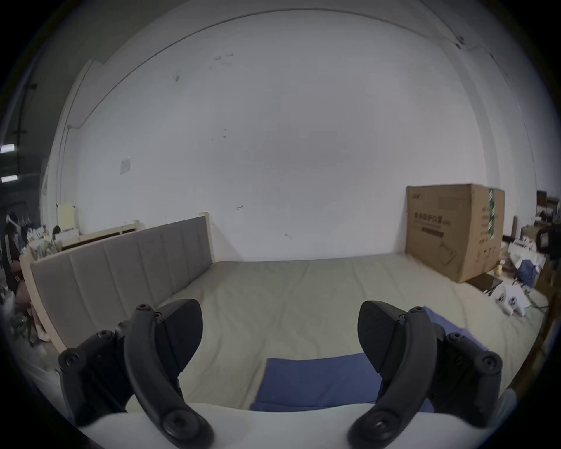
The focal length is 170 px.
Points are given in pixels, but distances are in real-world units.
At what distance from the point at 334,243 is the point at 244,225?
0.642m

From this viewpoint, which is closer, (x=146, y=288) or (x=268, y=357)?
(x=268, y=357)

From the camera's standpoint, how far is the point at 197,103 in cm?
105.5

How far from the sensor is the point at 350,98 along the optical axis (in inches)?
36.28

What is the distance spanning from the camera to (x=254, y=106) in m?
1.019

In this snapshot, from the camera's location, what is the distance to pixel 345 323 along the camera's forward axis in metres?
0.470

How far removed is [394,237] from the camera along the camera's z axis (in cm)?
106.3

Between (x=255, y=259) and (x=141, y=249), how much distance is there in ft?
2.590

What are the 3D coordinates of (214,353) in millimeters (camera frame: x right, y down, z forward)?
(-194, 376, 369)

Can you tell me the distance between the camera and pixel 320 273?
0.889 meters

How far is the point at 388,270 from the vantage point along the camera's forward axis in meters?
0.802

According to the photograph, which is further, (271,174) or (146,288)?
(271,174)

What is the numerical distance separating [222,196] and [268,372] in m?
1.100

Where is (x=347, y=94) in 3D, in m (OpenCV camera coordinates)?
(0.493, -0.972, 0.917)

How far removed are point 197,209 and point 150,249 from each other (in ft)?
2.118

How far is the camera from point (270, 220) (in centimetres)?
114.6

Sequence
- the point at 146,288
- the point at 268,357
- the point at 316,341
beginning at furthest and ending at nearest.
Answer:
the point at 146,288
the point at 316,341
the point at 268,357

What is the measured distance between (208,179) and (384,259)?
137.8cm

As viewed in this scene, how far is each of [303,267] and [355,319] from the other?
53.2 centimetres

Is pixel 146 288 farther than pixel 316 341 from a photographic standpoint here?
Yes

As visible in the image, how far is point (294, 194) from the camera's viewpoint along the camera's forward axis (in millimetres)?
1100

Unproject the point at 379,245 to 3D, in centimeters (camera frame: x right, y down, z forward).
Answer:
(73.1, 15.0, 108.3)

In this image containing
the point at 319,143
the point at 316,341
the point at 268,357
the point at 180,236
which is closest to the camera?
the point at 268,357
